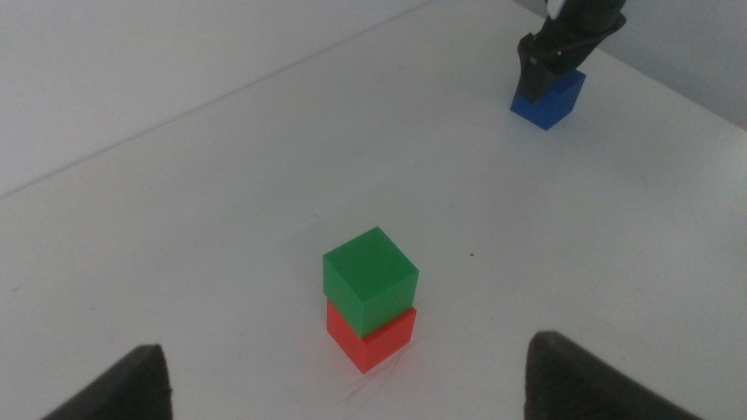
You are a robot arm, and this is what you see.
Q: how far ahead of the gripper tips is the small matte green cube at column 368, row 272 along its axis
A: Approximately 26.8 centimeters.
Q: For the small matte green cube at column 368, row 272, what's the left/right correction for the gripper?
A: 2.1 centimeters right or so.
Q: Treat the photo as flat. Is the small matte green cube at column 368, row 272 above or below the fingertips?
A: In the photo, the small matte green cube at column 368, row 272 is above the fingertips.
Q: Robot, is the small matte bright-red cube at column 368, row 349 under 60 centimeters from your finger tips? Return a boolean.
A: True
